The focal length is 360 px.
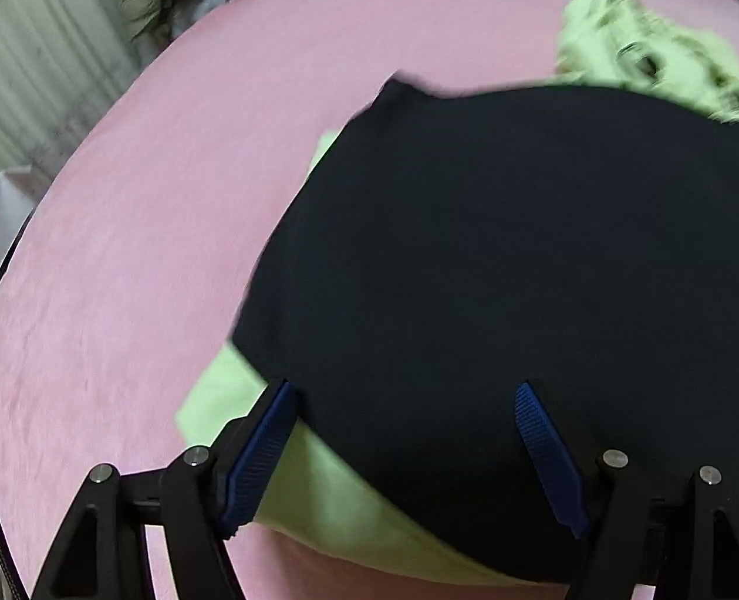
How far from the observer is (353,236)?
0.540 ft

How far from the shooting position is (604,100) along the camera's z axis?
0.566 ft

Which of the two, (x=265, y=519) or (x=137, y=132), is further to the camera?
(x=137, y=132)

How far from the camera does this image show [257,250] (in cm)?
20.4

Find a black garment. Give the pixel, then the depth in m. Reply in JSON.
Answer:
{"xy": [550, 258], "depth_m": 0.138}

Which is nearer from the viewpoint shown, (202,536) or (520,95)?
(202,536)

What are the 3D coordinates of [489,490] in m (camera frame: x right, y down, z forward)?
(0.039, 0.065, 0.104)

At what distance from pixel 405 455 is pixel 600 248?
0.119 meters

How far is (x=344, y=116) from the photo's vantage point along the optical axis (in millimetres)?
254

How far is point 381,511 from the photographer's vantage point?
0.358 feet

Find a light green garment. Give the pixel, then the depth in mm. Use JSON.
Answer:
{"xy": [333, 504], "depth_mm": 114}

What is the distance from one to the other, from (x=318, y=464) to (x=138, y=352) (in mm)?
151

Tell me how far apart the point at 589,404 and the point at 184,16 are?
6.023ft

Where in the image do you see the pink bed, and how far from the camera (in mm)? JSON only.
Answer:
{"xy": [168, 187], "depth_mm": 278}

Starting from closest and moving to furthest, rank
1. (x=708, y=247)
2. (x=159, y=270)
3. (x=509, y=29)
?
(x=708, y=247) → (x=159, y=270) → (x=509, y=29)

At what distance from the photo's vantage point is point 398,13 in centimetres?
36.7

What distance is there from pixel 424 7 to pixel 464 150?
1.203 ft

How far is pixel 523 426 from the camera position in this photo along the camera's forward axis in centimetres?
10.0

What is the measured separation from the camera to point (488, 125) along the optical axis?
18.3 cm

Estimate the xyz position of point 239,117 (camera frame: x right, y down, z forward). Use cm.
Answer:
(-13.2, -17.7, 30.5)
